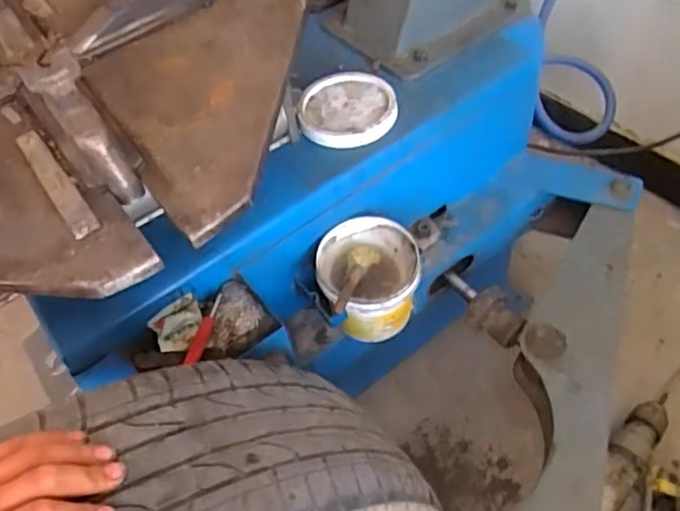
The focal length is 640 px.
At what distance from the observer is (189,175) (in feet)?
1.686

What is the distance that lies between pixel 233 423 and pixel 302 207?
0.304m

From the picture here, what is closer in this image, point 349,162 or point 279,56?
point 279,56

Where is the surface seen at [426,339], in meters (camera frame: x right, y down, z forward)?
(0.153, 0.148, 1.140)

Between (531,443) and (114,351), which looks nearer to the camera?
(114,351)

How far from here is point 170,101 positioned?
0.581 meters

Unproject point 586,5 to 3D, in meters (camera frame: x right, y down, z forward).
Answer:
(0.459, -0.465, 1.195)

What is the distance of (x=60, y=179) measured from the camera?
1.730 ft

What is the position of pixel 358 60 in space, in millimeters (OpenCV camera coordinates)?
(25, -264, 869)

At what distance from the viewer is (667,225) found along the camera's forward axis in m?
1.268

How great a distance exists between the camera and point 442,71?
85.1 cm

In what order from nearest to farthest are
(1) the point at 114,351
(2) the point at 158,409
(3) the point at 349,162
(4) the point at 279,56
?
(2) the point at 158,409
(4) the point at 279,56
(1) the point at 114,351
(3) the point at 349,162

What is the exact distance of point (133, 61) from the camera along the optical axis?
63.1 cm

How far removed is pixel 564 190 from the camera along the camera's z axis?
937mm

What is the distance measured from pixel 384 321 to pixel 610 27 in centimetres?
80.9

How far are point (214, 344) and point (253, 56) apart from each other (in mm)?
298

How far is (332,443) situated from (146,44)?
0.425m

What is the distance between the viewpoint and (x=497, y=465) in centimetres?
103.7

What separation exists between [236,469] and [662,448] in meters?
0.822

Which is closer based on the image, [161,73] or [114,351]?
[161,73]

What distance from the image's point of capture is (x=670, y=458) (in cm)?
100.8

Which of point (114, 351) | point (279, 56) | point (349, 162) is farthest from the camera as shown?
point (349, 162)

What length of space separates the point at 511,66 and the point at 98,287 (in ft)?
2.019
